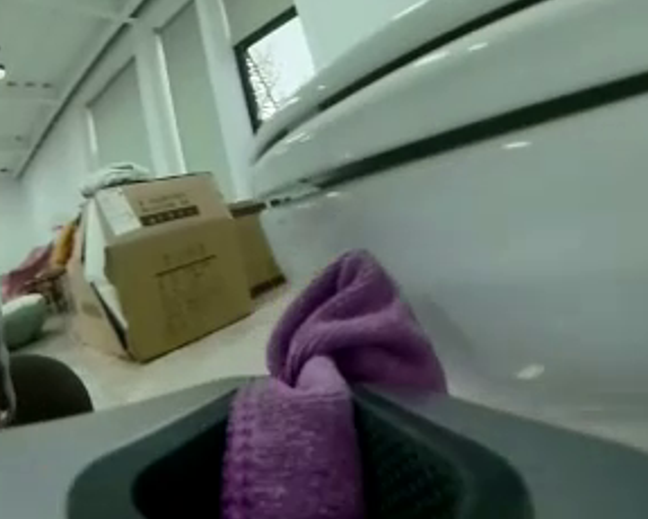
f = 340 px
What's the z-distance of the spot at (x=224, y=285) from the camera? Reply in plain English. Depth: 1.41 m.
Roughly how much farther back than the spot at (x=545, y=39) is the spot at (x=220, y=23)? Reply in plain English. Approximately 2.18 m.
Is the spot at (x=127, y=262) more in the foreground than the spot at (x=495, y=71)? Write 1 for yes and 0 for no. 0
